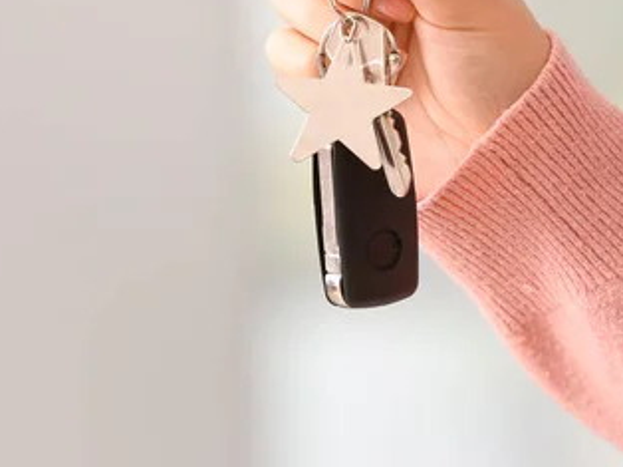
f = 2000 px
The estimated length of the white star charm is 41 millimeters.
The real width of the black key fob is roughly 32 millimeters.
Checking the ribbed knit cuff against the black key fob, the one with less depth is the black key fob.
The ribbed knit cuff is roughly 86 millimeters across.
Straight-line distance, the black key fob seen at (364, 229) to the white star charm seen at (342, 112): 38 millimeters.
The white star charm has a depth from the camera of 625 millimeters.
